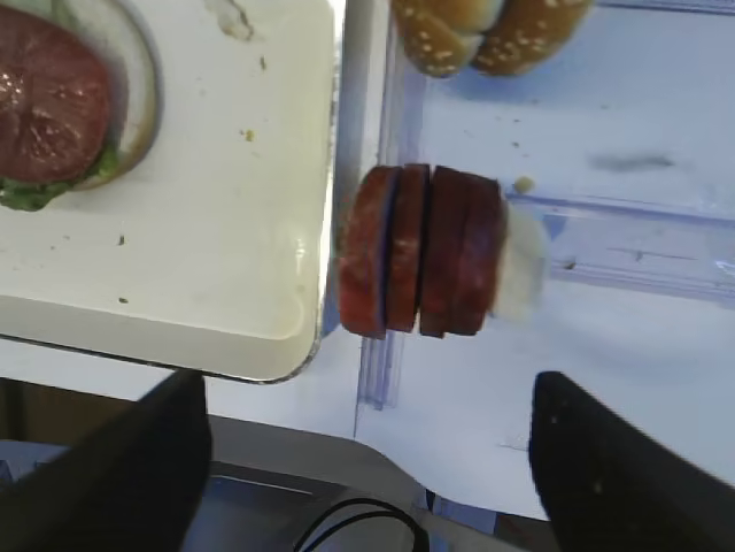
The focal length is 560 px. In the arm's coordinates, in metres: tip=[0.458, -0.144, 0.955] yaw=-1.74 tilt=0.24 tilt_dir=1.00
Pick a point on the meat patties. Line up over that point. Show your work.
Meat patties: pixel (405, 252)
Going straight down, the gripper lands at: (415, 297)
Offset right in the image ≈ -0.004 m
Offset up in the image ≈ 0.016 m
Image right, in the arm's axes = (cos(yaw), sin(yaw)) = (cos(-1.74), sin(-1.74)) = (-0.168, -0.986)
Image up, in the arm's axes = (-sin(yaw), cos(yaw)) = (0.986, -0.168)
Move = offset right × image right + offset up × image up = -0.004 × (-0.168, -0.986) + 0.016 × (0.986, -0.168) = (0.016, 0.001) m
Target = tip + move = (0.458, -0.144) + (0.016, 0.001) = (0.474, -0.143) m
Distance to move = √(0.016² + 0.001²) = 0.016 m
Lined up before the move (within 0.02 m)? 0.016 < 0.02, so yes
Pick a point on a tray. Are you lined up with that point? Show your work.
Tray: pixel (208, 334)
Going straight down, the gripper lands at: (415, 297)
Offset right in the image ≈ -0.107 m
Offset up in the image ≈ -0.047 m
Image right, in the arm's axes = (cos(yaw), sin(yaw)) = (cos(-1.74), sin(-1.74)) = (-0.168, -0.986)
Image up, in the arm's axes = (-sin(yaw), cos(yaw)) = (0.986, -0.168)
Move = offset right × image right + offset up × image up = -0.107 × (-0.168, -0.986) + (-0.047) × (0.986, -0.168) = (-0.028, 0.113) m
Target = tip + move = (0.458, -0.144) + (-0.028, 0.113) = (0.430, -0.031) m
Distance to move = √((-0.028)² + 0.113²) = 0.116 m
Lined up (within 0.02 m)? 0.116 ≥ 0.02, so no
